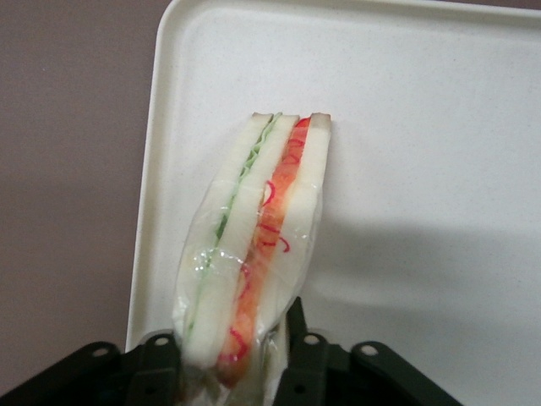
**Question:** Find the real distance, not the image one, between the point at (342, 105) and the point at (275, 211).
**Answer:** 89 mm.

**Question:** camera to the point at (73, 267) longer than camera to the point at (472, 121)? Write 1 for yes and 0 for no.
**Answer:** 1

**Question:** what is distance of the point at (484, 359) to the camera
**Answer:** 196 mm.

